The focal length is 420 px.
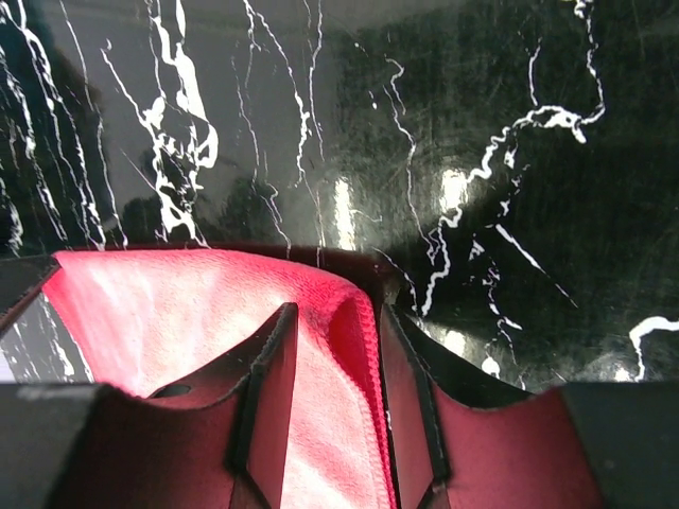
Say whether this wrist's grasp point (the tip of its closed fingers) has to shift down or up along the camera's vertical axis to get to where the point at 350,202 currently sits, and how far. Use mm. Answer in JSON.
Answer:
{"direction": "up", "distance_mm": 40}

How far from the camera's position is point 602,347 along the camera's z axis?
11.8 centimetres

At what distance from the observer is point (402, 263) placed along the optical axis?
0.147 m

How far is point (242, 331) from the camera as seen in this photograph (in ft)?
0.663

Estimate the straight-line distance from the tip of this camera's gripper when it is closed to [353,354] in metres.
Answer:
0.024

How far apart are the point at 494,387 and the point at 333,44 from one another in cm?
11.5

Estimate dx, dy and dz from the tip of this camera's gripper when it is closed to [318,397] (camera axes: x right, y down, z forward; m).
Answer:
(-0.009, 0.041, 0.033)

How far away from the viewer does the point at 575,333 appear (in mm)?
121

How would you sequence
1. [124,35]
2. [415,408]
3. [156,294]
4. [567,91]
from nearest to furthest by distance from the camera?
[415,408]
[567,91]
[124,35]
[156,294]

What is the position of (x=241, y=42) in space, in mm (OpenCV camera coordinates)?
(-39, -82, 156)

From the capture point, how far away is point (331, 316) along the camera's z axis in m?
0.159

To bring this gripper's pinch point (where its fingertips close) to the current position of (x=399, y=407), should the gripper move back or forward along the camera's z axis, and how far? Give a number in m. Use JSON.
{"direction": "back", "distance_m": 0.045}

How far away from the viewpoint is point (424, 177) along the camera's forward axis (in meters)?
0.132

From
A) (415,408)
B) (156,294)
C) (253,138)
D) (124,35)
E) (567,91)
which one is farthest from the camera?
(156,294)

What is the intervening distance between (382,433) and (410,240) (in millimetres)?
84

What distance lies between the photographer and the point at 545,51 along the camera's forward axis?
0.336ft

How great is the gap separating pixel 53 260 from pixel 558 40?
1.135ft

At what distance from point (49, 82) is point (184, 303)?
0.162 metres

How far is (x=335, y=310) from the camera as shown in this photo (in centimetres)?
15.8

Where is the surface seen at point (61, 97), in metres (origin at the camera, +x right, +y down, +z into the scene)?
(-0.170, -0.098, 0.247)

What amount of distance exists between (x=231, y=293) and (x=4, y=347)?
55.1 cm

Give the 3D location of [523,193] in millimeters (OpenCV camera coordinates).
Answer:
(51, -18, 116)

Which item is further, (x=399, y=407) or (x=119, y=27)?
(x=119, y=27)

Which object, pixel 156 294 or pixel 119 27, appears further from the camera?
pixel 156 294

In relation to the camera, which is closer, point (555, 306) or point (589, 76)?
point (589, 76)

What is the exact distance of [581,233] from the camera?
0.111 m

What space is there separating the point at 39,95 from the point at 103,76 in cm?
8.3
